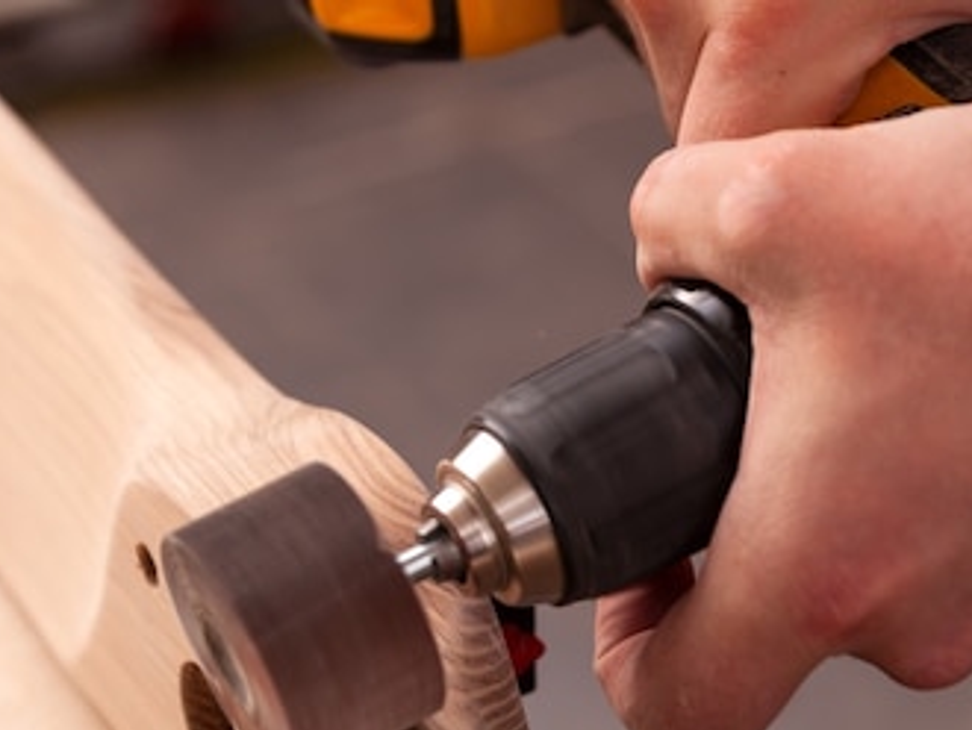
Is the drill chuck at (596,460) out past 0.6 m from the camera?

no

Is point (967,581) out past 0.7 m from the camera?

no

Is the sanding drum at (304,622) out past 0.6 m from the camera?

no

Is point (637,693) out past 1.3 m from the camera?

no

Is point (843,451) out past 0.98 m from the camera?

no

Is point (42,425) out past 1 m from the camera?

no

